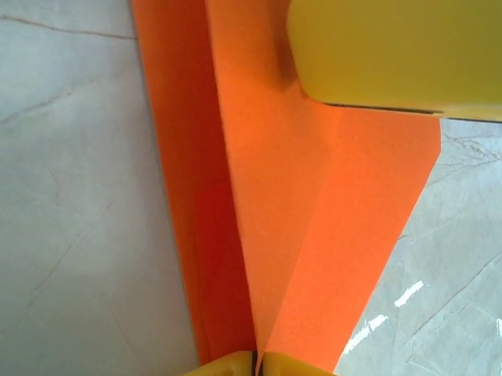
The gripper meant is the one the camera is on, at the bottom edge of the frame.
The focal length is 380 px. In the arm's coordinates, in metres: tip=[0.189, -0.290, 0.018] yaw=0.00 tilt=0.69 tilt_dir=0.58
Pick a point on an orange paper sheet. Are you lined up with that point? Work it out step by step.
Orange paper sheet: at (294, 190)
Where the gripper would land, going straight down: (249, 367)
Offset right in the picture ≈ 0.013 m
Offset up in the picture ≈ 0.045 m
Picture right, in the arm's axes = (cos(yaw), sin(yaw)) = (cos(0.00), sin(0.00)) = (1.000, 0.000)
Picture up, in the arm's axes = (-sin(yaw), cos(yaw)) = (0.000, 1.000)
Move = offset right × picture right + offset up × picture up = 0.013 × (1.000, 0.000) + 0.045 × (0.000, 1.000) = (0.013, 0.045) m
New position = tip + move = (0.189, -0.290) + (0.013, 0.045) = (0.202, -0.245) m
Length of the move = √(0.013² + 0.045²) = 0.047 m
Lined up (within 0.02 m)? 0.047 ≥ 0.02, so no
